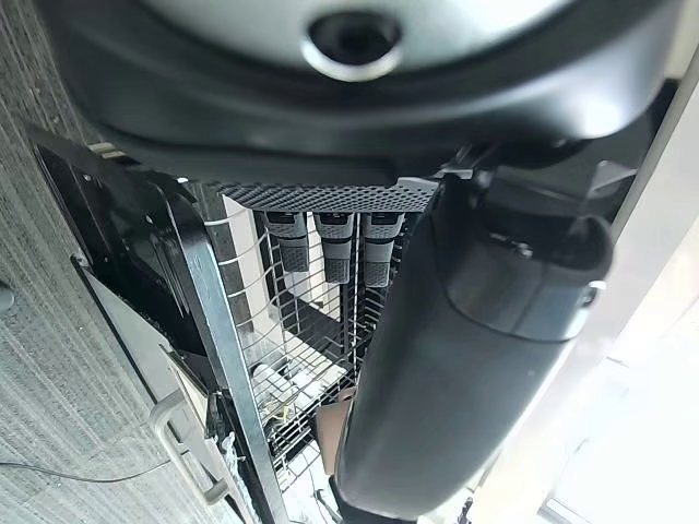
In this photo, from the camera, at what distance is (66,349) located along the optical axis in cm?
70.1

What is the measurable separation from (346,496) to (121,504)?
1326 mm

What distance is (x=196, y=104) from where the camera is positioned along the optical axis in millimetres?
49

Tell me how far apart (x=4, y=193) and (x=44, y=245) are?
107 mm

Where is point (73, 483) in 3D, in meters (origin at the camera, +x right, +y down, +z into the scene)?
(-0.750, 0.540, 0.838)

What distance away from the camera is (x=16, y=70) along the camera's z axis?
0.473 meters

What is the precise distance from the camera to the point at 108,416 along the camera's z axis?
0.841m

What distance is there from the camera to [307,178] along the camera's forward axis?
0.204 feet

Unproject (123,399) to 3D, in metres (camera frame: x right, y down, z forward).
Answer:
(-0.623, 0.324, 0.854)

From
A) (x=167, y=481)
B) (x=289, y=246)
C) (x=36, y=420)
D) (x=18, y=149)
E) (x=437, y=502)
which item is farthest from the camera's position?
(x=167, y=481)

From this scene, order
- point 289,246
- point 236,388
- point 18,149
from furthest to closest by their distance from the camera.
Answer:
point 18,149
point 236,388
point 289,246

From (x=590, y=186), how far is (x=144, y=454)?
1.294 meters

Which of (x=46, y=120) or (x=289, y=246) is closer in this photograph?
(x=289, y=246)

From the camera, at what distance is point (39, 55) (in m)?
0.487

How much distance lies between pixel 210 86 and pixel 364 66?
22 millimetres

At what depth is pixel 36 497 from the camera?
77.2 centimetres

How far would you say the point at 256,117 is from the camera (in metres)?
0.050

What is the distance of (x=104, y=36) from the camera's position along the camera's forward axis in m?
0.042

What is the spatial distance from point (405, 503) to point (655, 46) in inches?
4.27

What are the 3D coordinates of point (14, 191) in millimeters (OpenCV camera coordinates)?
(-576, -135, 536)

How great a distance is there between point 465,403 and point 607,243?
0.040 meters

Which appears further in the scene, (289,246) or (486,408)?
(289,246)
